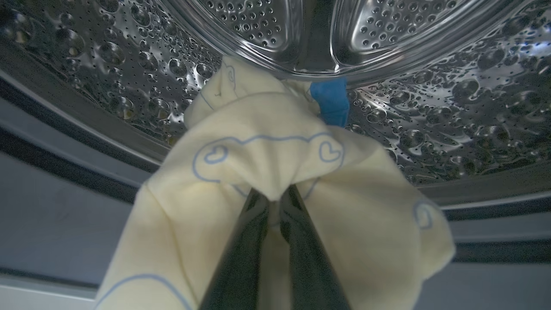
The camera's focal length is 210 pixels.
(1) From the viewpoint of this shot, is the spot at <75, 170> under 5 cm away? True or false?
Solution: false
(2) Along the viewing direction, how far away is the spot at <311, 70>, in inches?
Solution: 14.6 in from the camera.
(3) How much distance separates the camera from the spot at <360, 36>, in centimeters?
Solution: Roughly 31.8 cm.
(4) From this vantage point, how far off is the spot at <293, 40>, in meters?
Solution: Approximately 0.333 m.
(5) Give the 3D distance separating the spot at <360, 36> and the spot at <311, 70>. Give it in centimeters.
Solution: Somewhere around 9.2 cm.
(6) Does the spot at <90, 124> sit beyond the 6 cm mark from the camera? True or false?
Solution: true
